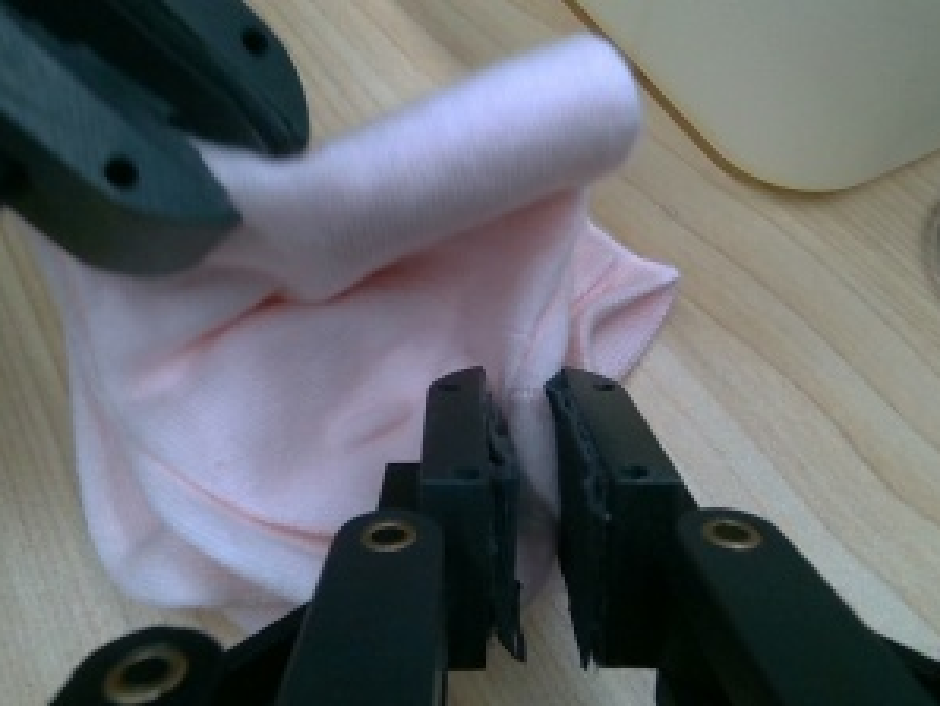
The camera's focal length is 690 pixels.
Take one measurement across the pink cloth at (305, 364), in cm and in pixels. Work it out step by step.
Physical size: about 10.9 cm
Edges: (74, 412), (670, 289)
Apparent size = sqrt((670 - 74)^2 + (412 - 289)^2) = 609 px
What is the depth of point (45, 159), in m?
0.063
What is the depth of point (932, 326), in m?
0.142
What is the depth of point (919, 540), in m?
0.120
